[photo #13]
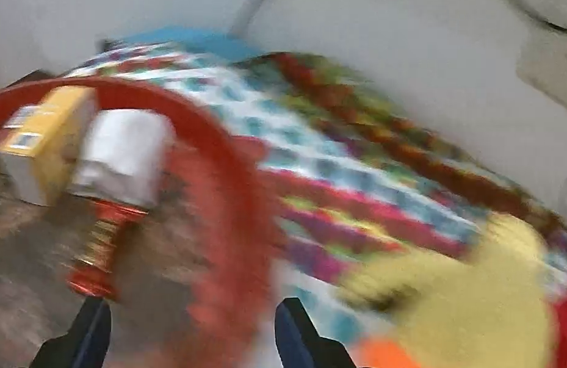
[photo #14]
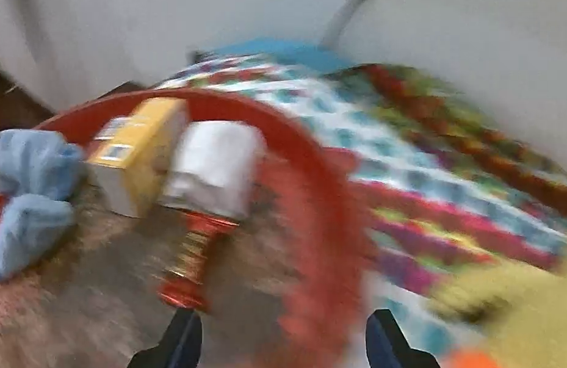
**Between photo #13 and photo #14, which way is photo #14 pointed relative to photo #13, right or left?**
left

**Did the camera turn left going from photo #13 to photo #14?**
yes

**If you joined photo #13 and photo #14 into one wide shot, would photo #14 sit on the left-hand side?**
yes

